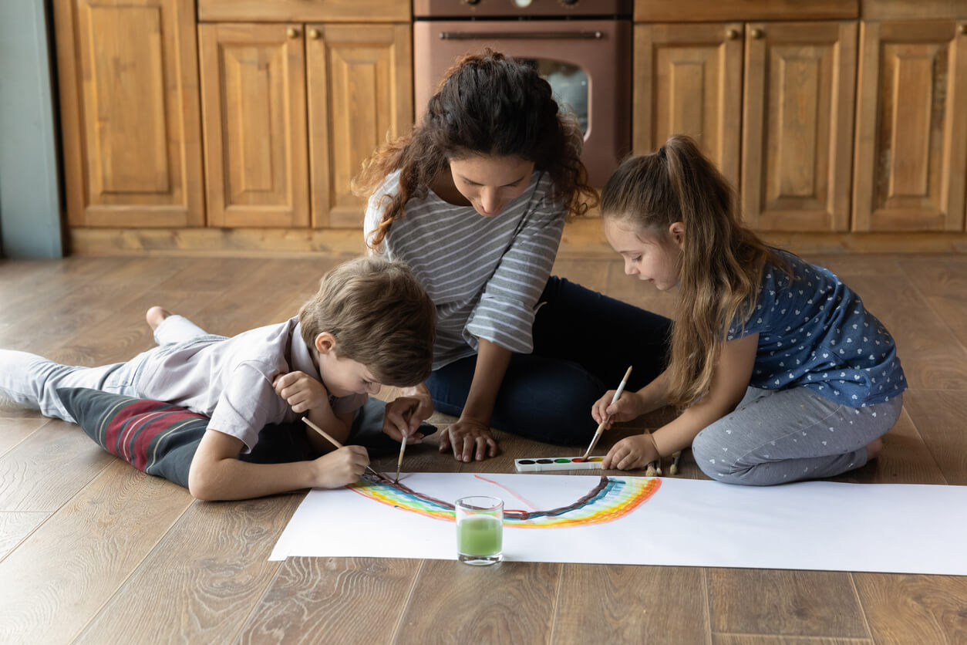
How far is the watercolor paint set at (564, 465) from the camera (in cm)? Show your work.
Opposite edges: (515, 466), (602, 463)
Actual size ≈ 13.7 cm
Apparent size = sqrt((602 - 515)^2 + (466 - 463)^2) = 87 px
Focal length ≈ 1030 px
Depth = focal length * actual size / apparent size = 1030 * 13.7 / 87 = 162.2 cm
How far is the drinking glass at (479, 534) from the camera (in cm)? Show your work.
Opposite edges: (479, 495), (479, 565)
Actual size ≈ 8.6 cm
Apparent size = 565 - 495 = 70 px
Depth = focal length * actual size / apparent size = 1030 * 8.6 / 70 = 126.5 cm
